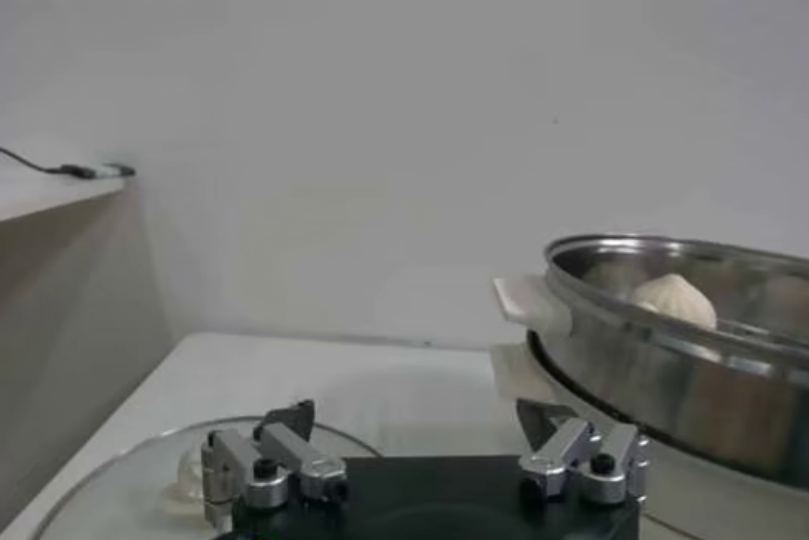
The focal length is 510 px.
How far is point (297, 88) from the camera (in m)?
0.657
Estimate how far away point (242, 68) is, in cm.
65.2
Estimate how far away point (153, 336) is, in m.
0.780
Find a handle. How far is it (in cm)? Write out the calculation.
Location: (532, 307)
Edge pixels: (500, 305), (565, 305)
Apparent size = 565 − 500 = 65 px
Physical size ≈ 4.4 cm
Distance = focal length × physical size / apparent size = 510 × 4.4 / 65 = 34.5 cm
